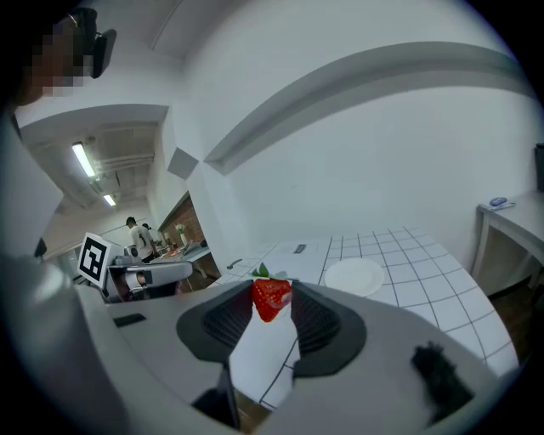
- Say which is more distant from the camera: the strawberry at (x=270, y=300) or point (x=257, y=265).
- point (x=257, y=265)
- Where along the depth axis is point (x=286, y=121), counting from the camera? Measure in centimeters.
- 60.5 centimeters
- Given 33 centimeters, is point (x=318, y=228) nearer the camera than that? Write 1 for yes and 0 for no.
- 0
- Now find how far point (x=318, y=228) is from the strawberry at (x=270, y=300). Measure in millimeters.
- 644 millimeters
